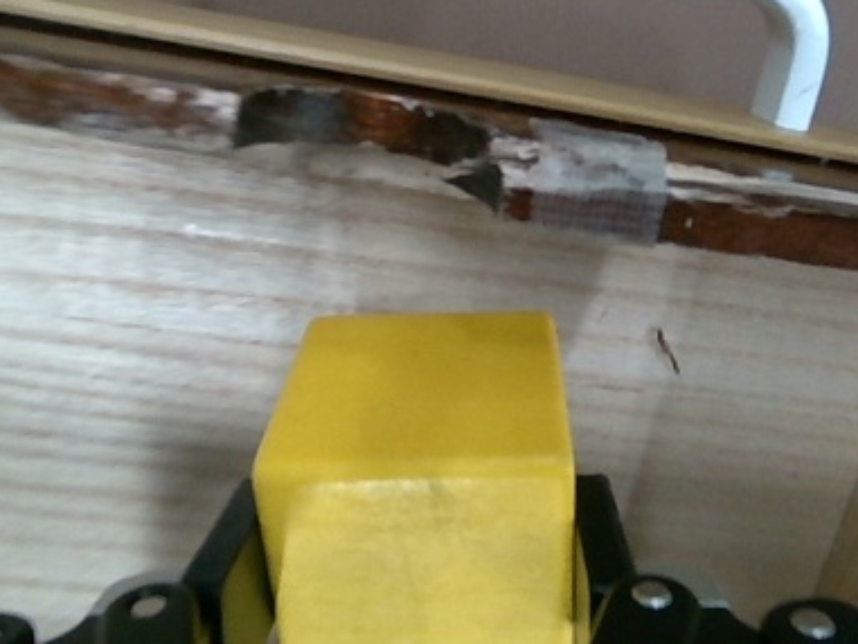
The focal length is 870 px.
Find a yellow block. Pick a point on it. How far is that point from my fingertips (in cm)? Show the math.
Where the fingertips would meet: pixel (423, 516), depth ≈ 16.4 cm
Yellow block: pixel (417, 460), depth ≈ 12.7 cm
Ahead = object depth - fingertip depth = 12.7 - 16.4 = -3.7 cm
Right of the fingertips ≈ 0.2 cm
Down from the fingertips ≈ -2.2 cm
Total distance = sqrt(ahead^2 + right^2 + down^2) = sqrt((-3.7)^2 + 0.2^2 + (-2.2)^2) = 4.3 cm
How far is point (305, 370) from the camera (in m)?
0.149
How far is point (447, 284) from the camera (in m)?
0.202
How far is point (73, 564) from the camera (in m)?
0.219
